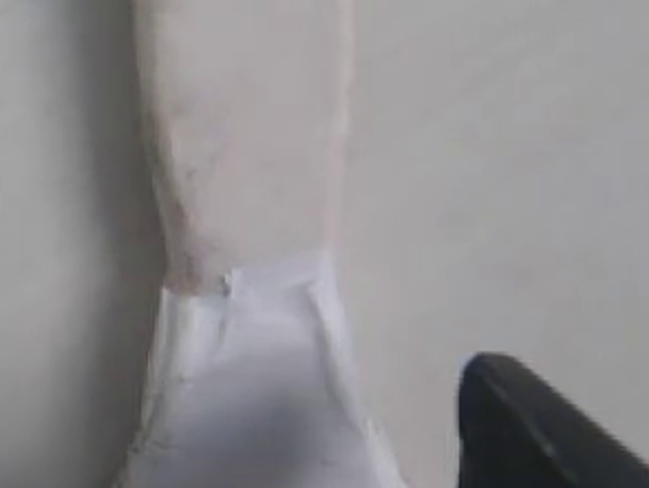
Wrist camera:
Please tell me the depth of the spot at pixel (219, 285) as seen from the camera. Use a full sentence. Seen from the camera, the spot at pixel (219, 285) lies at a depth of 137 millimeters.
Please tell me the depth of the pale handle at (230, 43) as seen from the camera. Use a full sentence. Seen from the camera, the pale handle at (230, 43) lies at a depth of 125 millimeters.
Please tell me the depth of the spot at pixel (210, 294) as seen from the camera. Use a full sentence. Seen from the camera, the spot at pixel (210, 294) lies at a depth of 137 millimeters.
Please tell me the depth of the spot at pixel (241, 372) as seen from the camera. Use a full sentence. Seen from the camera, the spot at pixel (241, 372) lies at a depth of 141 millimeters.
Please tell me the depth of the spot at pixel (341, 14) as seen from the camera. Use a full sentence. Seen from the camera, the spot at pixel (341, 14) lies at a depth of 126 millimeters.
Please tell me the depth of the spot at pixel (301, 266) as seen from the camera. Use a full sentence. Seen from the camera, the spot at pixel (301, 266) lies at a depth of 138 millimeters.
